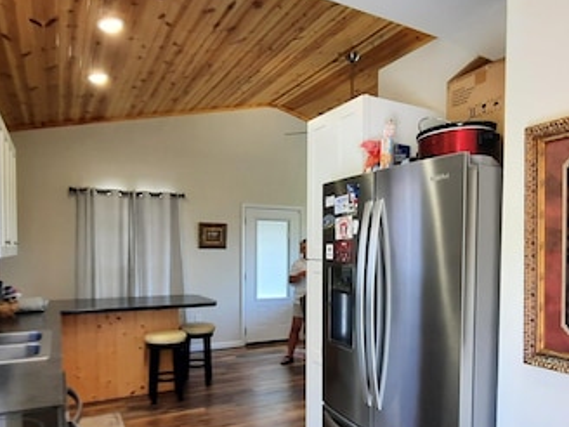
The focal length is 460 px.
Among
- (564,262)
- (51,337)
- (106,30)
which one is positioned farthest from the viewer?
(106,30)

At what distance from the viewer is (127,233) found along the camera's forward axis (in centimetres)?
589

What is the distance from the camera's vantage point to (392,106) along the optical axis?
9.00 feet

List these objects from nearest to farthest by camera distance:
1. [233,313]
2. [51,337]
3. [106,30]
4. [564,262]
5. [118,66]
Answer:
1. [564,262]
2. [51,337]
3. [106,30]
4. [118,66]
5. [233,313]

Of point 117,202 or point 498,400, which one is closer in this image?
point 498,400

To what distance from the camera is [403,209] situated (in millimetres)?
1821

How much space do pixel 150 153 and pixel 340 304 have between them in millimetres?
4605

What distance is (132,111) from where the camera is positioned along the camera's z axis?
578 cm

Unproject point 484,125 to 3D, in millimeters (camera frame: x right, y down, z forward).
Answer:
(798, -340, 1796)

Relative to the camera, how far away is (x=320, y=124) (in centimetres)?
311

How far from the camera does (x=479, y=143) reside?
179 centimetres

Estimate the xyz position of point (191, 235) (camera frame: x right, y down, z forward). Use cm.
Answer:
(-124, 33, 637)

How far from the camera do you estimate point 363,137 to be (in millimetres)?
2682

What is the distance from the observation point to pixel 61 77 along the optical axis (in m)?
4.10

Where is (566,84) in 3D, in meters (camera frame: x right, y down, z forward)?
(0.85, -0.39, 1.36)

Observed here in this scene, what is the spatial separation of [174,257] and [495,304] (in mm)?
4995

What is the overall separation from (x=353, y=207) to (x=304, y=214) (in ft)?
16.0

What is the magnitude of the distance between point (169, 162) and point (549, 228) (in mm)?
5496

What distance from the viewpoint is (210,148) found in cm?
655

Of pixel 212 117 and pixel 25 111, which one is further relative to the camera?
pixel 212 117

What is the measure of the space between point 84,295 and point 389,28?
4513mm

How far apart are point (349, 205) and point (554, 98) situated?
3.40ft

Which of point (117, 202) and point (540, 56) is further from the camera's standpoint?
point (117, 202)
